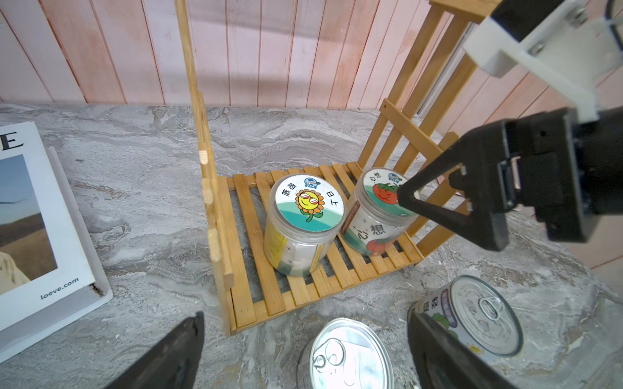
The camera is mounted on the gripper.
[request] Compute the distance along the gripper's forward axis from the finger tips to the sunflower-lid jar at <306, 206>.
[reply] 13.3 cm
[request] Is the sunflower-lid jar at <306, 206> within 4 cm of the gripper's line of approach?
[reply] yep
